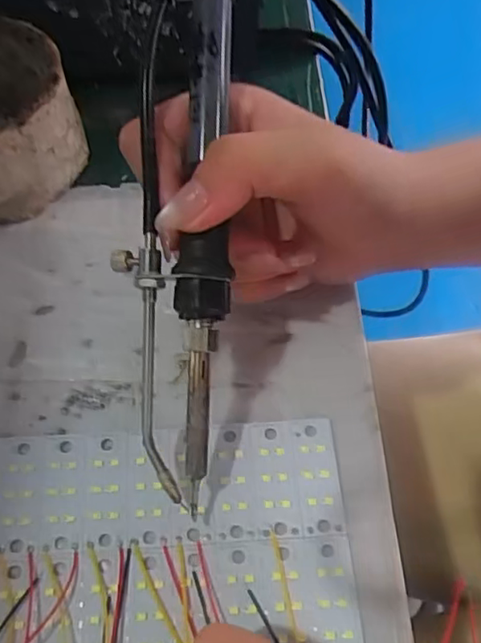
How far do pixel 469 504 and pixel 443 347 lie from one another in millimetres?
112

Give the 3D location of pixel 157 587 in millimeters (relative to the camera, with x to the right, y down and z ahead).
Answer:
(-29, 94, 201)

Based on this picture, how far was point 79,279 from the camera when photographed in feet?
0.888

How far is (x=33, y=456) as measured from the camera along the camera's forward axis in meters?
0.224

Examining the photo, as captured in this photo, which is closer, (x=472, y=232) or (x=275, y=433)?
(x=275, y=433)

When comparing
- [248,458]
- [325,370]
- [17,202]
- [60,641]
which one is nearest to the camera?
[60,641]

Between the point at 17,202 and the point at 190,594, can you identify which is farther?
the point at 17,202

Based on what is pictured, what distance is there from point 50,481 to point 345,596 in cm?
11.6

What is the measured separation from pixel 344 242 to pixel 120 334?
0.326 ft

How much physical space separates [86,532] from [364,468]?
107 millimetres

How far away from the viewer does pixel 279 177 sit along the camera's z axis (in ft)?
0.640

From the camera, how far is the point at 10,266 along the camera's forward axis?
273mm

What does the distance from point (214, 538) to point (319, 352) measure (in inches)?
3.56

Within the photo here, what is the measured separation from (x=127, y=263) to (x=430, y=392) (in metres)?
0.255

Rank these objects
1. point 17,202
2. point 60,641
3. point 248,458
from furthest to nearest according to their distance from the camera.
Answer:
point 17,202, point 248,458, point 60,641

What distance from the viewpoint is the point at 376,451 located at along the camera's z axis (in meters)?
0.230

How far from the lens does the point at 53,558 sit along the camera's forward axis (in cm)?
20.5

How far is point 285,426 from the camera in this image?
0.234 meters

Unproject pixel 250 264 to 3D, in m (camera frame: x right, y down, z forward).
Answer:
(0.004, -0.021, 0.223)

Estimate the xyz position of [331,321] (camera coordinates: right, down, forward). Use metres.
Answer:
(0.040, 0.001, 0.263)

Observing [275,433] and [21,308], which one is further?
[21,308]

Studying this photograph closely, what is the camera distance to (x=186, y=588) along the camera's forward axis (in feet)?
0.661

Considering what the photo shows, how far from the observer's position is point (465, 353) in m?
0.416
